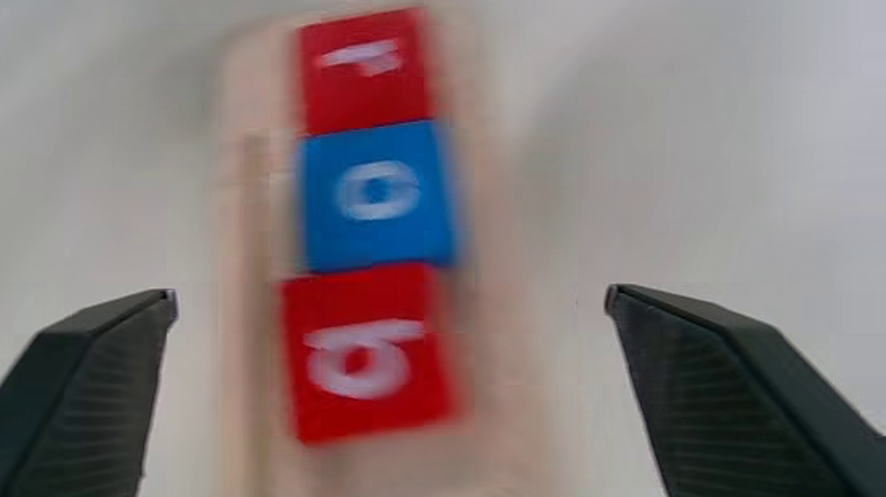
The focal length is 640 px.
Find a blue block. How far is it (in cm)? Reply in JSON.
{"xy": [374, 183], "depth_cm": 12.9}
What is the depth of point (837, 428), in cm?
6.2
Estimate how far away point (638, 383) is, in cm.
9.6
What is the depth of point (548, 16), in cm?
17.1
